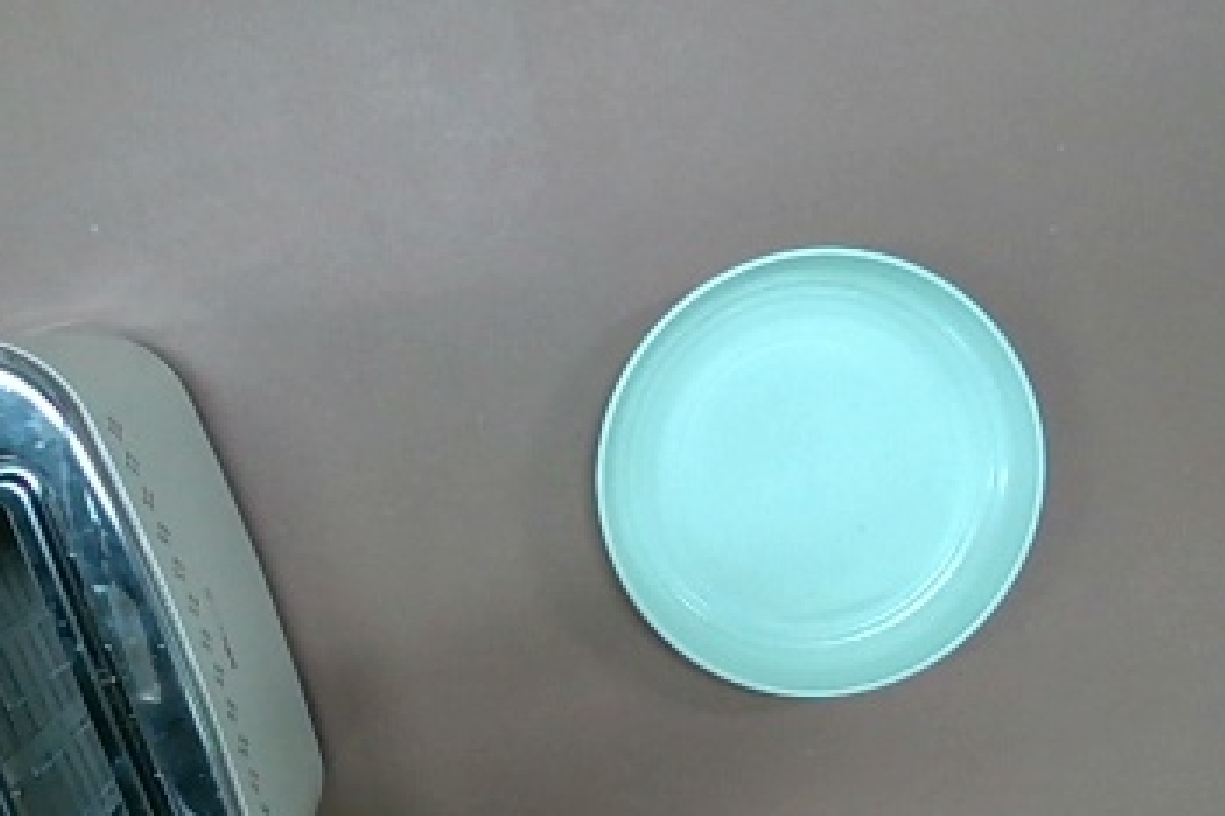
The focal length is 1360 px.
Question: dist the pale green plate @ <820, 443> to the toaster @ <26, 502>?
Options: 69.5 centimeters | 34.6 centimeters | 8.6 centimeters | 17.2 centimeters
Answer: 34.6 centimeters

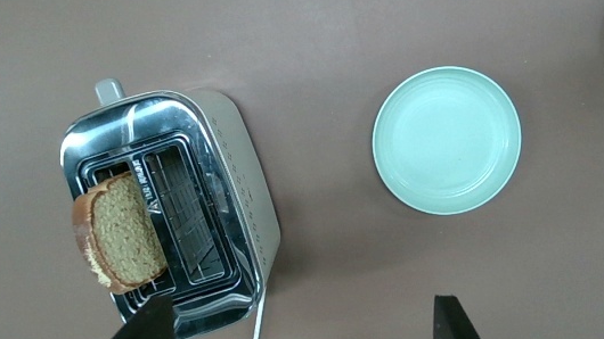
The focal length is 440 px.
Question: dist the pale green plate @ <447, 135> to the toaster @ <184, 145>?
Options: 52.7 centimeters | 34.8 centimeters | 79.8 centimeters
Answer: 34.8 centimeters

